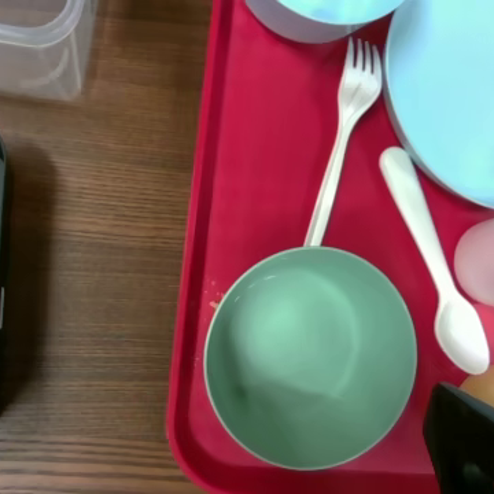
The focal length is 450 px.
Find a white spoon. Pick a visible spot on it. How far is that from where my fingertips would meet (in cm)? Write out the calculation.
Where the fingertips would meet: at (208, 406), depth ~ 9.5 cm
White spoon: at (461, 336), depth ~ 29.4 cm
Forward = object depth - fingertip depth = 29.4 - 9.5 = 19.9 cm
Right of the fingertips ~ 16.6 cm
Down from the fingertips ~ 2.5 cm
Straight-line distance = sqrt(forward**2 + right**2 + down**2) = sqrt(19.9**2 + 16.6**2 + 2.5**2) = 26.0 cm
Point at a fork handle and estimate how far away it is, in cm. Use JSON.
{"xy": [345, 129], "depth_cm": 28.7}
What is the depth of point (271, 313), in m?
0.28
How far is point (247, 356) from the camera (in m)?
0.28
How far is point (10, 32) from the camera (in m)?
0.18
